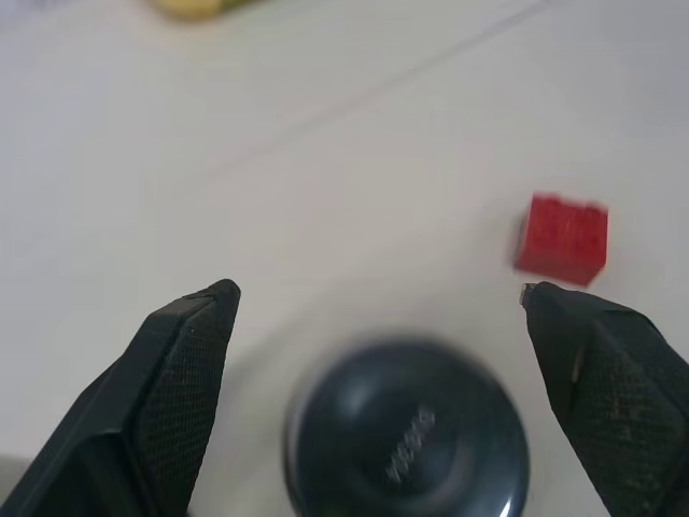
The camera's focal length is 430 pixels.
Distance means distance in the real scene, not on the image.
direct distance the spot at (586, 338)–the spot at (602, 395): 1cm
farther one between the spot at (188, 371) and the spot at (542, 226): the spot at (542, 226)
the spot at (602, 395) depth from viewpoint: 7cm
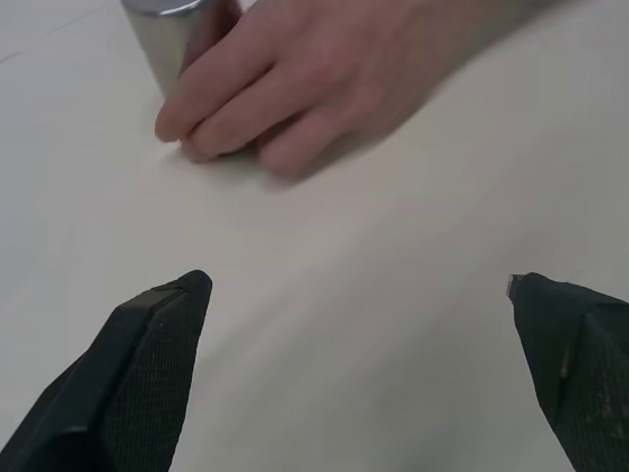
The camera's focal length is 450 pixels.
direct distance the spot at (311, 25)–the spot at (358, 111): 4cm
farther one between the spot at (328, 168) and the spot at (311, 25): the spot at (328, 168)
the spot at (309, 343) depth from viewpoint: 18cm
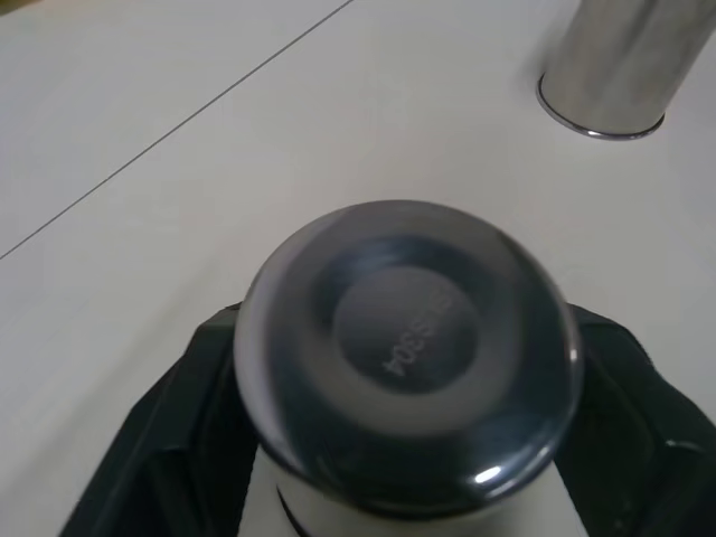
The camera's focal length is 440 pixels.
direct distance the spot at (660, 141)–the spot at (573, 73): 5cm
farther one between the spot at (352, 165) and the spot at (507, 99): the spot at (507, 99)
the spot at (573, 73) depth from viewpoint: 19cm
